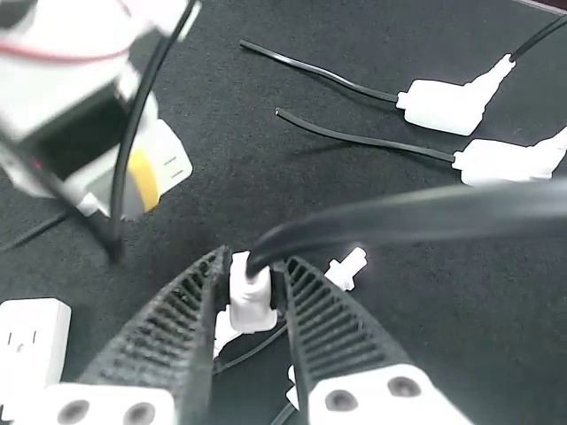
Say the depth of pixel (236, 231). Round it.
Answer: Roughly 25 cm.
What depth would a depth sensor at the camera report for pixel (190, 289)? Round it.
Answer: Estimated at 11 cm.
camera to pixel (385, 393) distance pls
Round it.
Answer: I'd estimate 8 cm.
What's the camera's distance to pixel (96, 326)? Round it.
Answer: Close to 22 cm.
